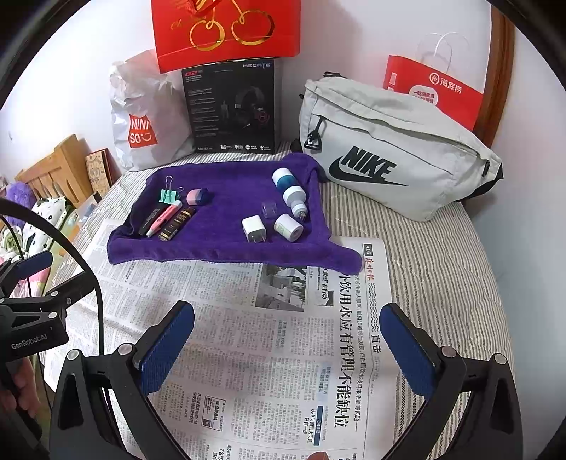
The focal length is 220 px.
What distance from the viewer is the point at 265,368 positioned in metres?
0.204

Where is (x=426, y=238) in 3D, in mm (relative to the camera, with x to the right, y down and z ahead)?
(246, -4, 330)

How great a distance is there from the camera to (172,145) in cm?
44.2

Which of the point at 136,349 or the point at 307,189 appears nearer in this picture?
the point at 136,349

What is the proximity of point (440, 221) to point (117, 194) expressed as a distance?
0.741 metres

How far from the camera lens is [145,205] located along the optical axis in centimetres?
34.4

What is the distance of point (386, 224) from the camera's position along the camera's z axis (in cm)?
35.0

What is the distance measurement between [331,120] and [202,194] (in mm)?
264

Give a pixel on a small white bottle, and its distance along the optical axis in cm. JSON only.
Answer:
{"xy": [296, 201], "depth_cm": 34.2}

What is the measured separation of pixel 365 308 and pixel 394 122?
29.7 centimetres

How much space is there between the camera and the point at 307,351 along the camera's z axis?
0.218 metres

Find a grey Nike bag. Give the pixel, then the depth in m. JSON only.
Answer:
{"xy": [393, 149], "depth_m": 0.304}

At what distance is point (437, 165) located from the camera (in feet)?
0.900

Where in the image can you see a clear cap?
(270, 209)

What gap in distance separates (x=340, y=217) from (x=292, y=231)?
107 millimetres

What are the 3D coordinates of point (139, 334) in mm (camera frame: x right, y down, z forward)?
(-190, 120, 214)

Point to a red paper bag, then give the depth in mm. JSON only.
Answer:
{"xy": [435, 88], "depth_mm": 288}

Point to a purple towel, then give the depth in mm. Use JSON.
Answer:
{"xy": [219, 247], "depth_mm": 274}

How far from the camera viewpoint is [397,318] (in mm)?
87

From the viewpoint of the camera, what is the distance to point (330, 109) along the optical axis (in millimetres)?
335

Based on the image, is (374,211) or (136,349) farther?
(374,211)

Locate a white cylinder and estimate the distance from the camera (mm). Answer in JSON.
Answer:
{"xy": [288, 227], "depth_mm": 299}
